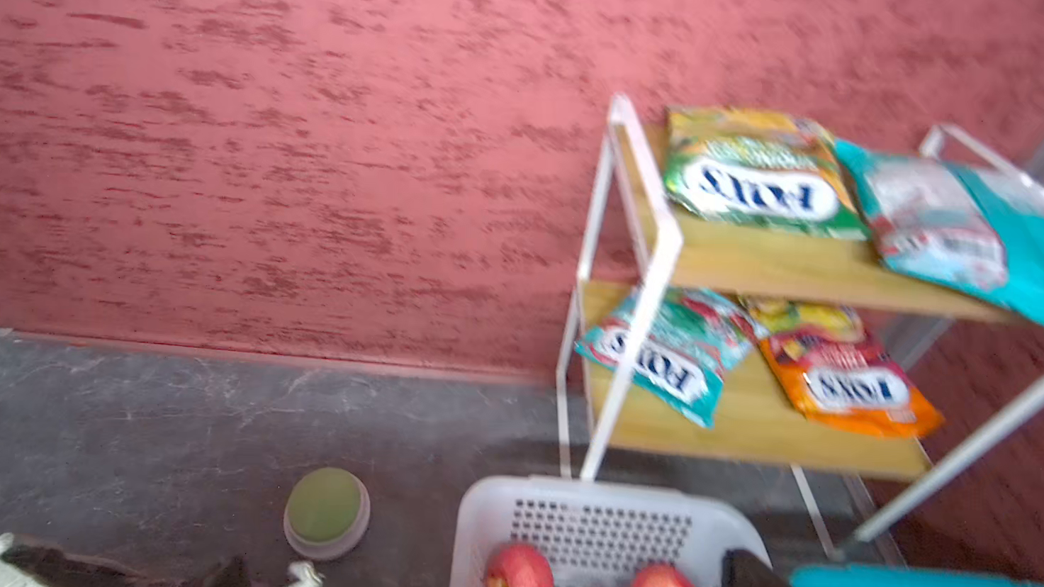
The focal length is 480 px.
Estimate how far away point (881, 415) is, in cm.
42.4
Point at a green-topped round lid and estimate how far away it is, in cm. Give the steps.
Pixel: (327, 513)
Endpoints: (289, 495), (364, 533)
Apparent span = √((364 - 289)² + (533 - 495)²) = 84 px
Real span ≈ 8.5 cm
Depth = focal length × real span / apparent span = 480 × 8.5 / 84 = 48.6 cm
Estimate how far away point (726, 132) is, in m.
0.350
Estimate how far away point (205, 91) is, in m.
0.435
